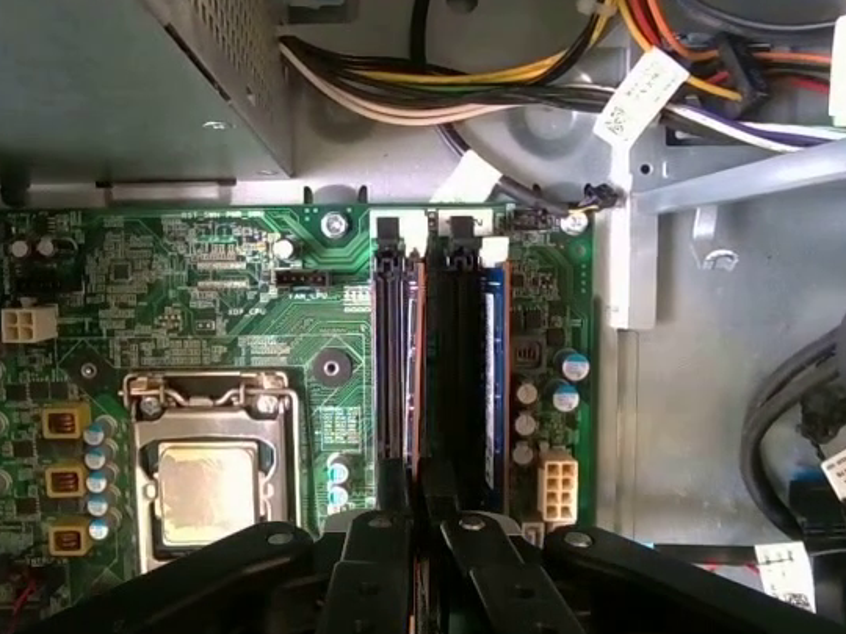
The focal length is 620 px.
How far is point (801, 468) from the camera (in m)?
0.208
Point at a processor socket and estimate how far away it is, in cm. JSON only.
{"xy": [216, 432], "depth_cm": 18.8}
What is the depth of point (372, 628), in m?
0.080
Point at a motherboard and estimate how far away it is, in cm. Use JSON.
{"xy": [105, 392], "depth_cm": 19.0}
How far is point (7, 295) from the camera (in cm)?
18.8
